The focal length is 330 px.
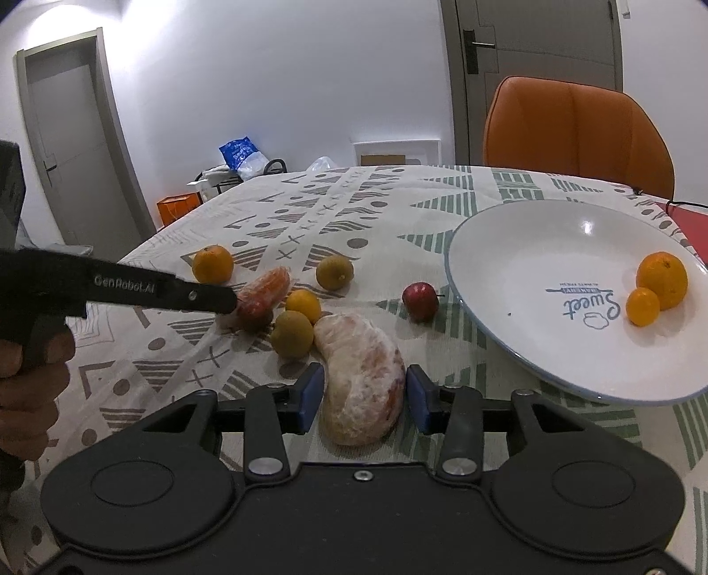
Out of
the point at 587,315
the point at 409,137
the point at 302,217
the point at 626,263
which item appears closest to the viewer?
the point at 587,315

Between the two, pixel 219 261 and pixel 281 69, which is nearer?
pixel 219 261

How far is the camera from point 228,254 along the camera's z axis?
0.914 feet

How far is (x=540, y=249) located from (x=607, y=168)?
573mm

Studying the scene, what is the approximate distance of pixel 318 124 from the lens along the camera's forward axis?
165.1cm

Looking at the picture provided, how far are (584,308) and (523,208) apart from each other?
3.94 inches

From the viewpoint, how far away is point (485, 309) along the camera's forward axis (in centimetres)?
17.2

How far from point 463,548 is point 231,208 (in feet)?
1.612

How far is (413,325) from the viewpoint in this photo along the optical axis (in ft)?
0.665

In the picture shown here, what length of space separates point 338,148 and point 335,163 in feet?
0.290

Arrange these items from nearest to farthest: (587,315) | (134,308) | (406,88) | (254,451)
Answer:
(254,451), (587,315), (134,308), (406,88)

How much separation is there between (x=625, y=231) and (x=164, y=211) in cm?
278.2

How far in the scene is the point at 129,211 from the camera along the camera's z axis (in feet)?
7.321

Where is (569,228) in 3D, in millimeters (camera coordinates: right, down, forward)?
(171, -53, 232)

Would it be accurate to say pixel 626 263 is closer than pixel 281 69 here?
Yes

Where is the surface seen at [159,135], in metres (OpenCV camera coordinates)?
(-1.572, -1.205, 1.971)

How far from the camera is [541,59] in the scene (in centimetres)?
108.1

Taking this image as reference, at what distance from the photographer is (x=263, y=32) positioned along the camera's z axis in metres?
1.365

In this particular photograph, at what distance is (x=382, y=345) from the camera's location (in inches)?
5.67

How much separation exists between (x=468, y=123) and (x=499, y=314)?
5.065ft

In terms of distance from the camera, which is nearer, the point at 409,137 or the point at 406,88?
the point at 406,88

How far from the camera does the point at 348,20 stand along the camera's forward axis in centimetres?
124.1

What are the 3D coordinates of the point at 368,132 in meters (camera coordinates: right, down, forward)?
(0.024, -0.842, 1.606)
